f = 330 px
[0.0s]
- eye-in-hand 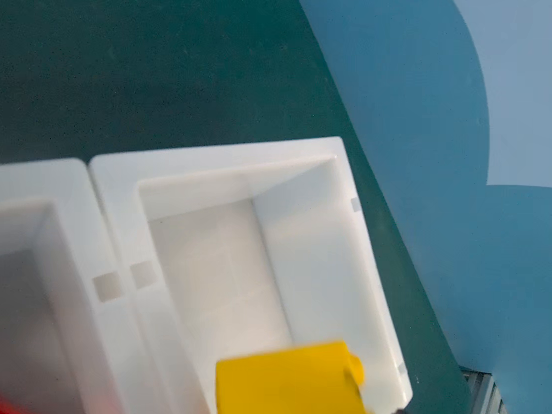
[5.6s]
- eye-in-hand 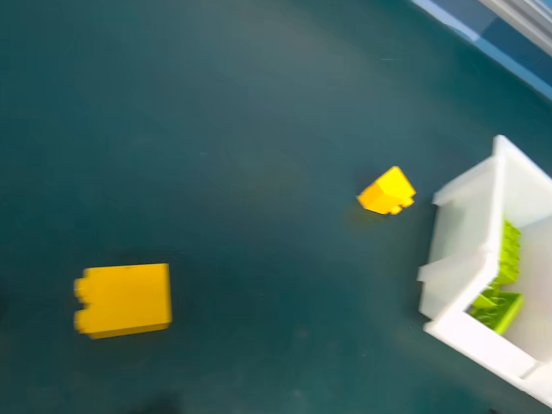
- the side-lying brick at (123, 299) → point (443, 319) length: 0.22 m.
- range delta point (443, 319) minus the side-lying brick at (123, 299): 0.06 m.
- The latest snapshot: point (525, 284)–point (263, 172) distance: 0.27 m.
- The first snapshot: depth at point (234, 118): 0.23 m.
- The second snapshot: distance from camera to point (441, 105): 0.41 m.
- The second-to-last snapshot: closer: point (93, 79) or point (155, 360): Point (155, 360).
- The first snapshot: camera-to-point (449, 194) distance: 0.33 m.
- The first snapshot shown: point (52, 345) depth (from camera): 0.15 m.
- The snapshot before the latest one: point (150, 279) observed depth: 0.11 m.
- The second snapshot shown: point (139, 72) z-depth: 0.27 m.
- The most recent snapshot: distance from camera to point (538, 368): 0.25 m.
